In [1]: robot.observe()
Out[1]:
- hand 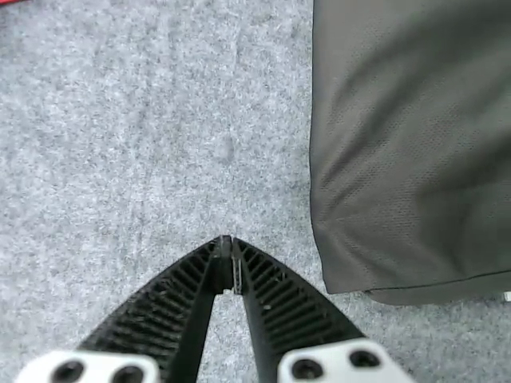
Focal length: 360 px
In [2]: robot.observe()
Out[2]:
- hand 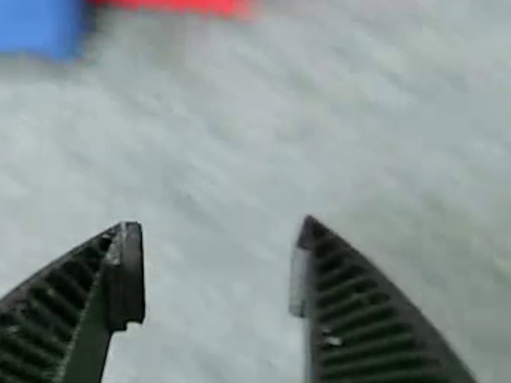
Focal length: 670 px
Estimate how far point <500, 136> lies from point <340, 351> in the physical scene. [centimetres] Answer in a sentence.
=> In the real scene, point <340, 351> and point <500, 136> are separated by 16.4 centimeters, point to point.
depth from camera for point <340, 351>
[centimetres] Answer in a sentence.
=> The camera is separated from point <340, 351> by 9.7 centimeters.
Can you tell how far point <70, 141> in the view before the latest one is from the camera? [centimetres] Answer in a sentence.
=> Measured from the camera, point <70, 141> in the view before the latest one is 19.2 centimeters away.
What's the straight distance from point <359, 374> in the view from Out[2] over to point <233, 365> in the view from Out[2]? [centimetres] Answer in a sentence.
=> distance from point <359, 374> in the view from Out[2] to point <233, 365> in the view from Out[2] is roughly 14.6 centimeters
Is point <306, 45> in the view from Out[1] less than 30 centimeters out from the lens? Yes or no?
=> yes
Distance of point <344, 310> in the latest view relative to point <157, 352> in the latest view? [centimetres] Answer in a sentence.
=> The distance separating point <157, 352> in the latest view and point <344, 310> in the latest view is roughly 14.2 centimeters.
